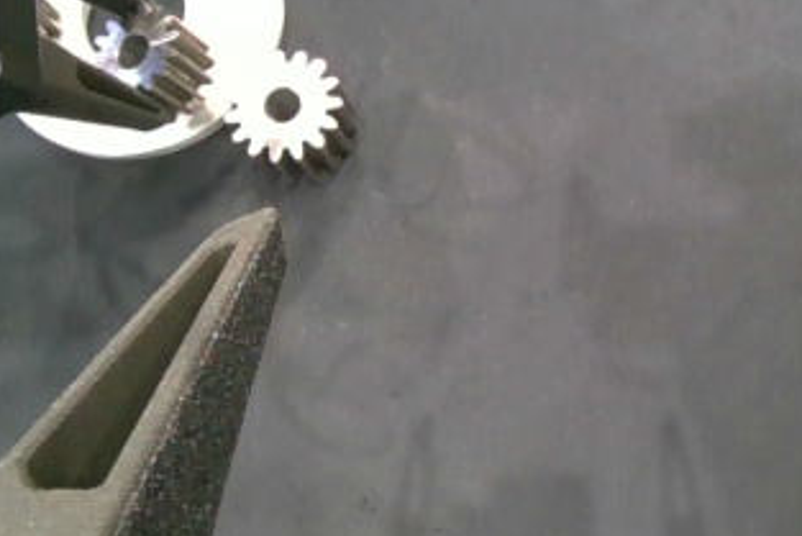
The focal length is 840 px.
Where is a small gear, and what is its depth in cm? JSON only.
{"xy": [293, 116], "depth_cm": 37.6}
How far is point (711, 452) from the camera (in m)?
0.35
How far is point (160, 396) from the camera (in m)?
0.09
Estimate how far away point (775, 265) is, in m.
0.36
